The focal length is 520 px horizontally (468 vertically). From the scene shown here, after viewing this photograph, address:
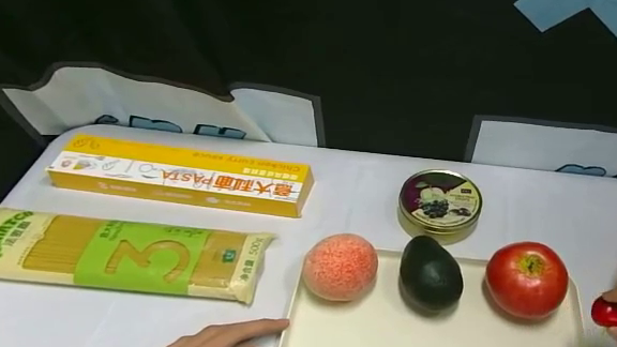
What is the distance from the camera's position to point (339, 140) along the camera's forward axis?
699 mm

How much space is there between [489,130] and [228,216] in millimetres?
329

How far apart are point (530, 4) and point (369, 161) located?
0.32 metres

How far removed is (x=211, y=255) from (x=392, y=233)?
19.4cm

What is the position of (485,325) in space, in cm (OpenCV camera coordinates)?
(18.0, 17.5, 51.6)

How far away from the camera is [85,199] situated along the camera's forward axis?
64.0cm

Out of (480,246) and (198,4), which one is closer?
(198,4)

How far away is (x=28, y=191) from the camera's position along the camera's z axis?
0.67m

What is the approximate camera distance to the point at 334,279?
1.651 feet

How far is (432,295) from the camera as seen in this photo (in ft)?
1.67

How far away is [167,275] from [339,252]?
0.18m

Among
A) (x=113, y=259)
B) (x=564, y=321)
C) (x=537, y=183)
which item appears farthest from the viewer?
(x=537, y=183)

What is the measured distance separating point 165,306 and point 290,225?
15.3cm

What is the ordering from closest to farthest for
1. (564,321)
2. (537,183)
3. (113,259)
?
(564,321), (113,259), (537,183)

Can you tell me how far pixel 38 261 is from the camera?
58.2 cm

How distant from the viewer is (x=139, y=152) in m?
0.67

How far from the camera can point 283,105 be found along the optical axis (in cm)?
68.4

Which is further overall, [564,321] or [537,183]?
[537,183]

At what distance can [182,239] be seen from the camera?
0.59m

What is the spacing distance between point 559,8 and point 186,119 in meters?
0.48

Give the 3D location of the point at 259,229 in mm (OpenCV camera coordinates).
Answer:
(-51, 69, 606)

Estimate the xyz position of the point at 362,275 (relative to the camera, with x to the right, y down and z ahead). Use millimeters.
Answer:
(53, 111, 513)
